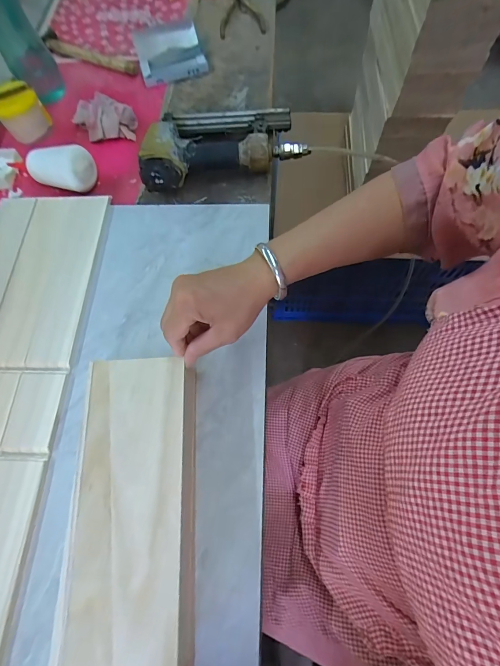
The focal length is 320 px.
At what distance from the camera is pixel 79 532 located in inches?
11.16

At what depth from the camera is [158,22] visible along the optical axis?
69.7 cm

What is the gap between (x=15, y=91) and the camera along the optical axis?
55.5 centimetres

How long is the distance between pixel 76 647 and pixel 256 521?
17.2cm

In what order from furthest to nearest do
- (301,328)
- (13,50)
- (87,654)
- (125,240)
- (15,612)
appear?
(301,328) → (13,50) → (125,240) → (15,612) → (87,654)

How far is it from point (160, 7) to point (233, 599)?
1076mm

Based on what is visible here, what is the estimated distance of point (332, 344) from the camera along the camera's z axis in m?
1.144

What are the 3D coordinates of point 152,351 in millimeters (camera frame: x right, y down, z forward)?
(-123, 23, 410)

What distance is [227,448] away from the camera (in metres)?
0.361

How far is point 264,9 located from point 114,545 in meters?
0.925

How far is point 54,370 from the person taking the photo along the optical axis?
403 mm

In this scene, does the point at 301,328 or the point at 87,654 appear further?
the point at 301,328

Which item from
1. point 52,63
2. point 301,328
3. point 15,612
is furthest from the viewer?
point 301,328

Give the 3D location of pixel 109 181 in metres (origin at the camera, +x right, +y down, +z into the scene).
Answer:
(-0.234, -0.253, 0.540)

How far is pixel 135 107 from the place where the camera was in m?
0.621

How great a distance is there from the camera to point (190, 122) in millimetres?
538

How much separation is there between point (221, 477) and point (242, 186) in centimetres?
41.8

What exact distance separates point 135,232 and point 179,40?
0.465m

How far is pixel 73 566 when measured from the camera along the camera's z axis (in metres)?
0.274

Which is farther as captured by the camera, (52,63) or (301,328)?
(301,328)

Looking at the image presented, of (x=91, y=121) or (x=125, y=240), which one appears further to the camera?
(x=91, y=121)

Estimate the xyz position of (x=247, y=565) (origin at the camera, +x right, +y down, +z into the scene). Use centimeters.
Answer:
(-0.3, 23.5, 32.7)

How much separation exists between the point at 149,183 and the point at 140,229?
2.88 inches
